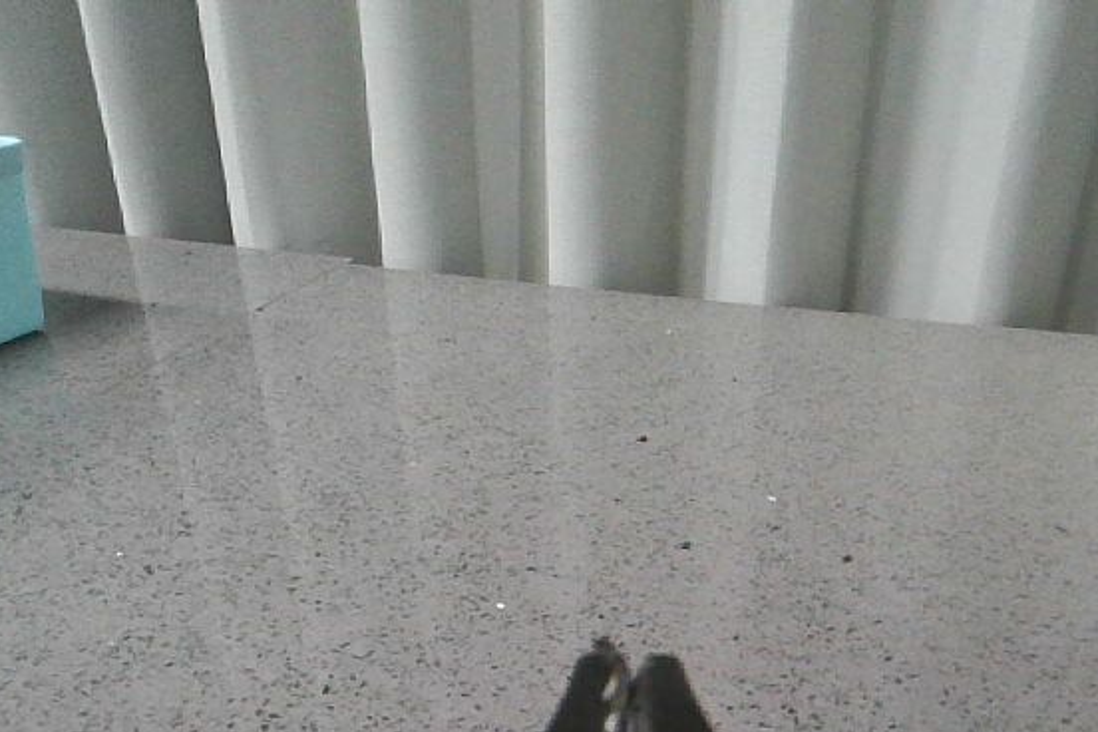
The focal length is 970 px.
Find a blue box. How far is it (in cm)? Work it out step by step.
Pixel: (6, 237)
Edges: (14, 136), (14, 339)
Size in pixels = 339 - 136 = 203 px
True size ~ 10.7 cm
Depth = focal length * true size / size in pixels = 970 * 10.7 / 203 = 51.1 cm
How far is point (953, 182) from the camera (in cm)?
58.0
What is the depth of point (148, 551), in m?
0.359
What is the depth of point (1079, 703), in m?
0.295
